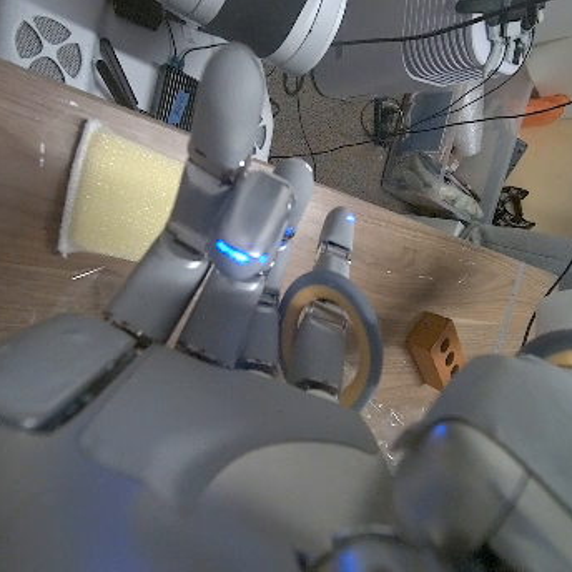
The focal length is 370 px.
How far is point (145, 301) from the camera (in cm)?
8.6
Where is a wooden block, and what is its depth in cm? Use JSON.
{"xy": [431, 341], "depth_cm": 48.4}
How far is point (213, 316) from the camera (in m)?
0.093
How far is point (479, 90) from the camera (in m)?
1.443
